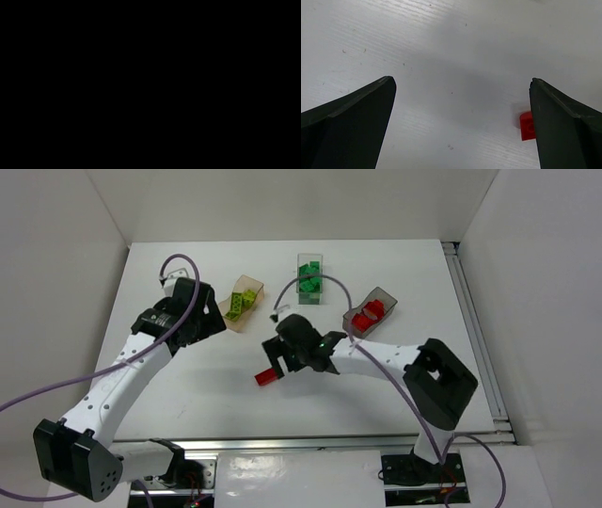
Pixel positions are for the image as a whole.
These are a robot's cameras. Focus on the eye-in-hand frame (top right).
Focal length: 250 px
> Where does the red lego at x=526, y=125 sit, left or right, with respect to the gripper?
Right
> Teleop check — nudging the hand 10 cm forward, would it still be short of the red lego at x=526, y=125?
Nope
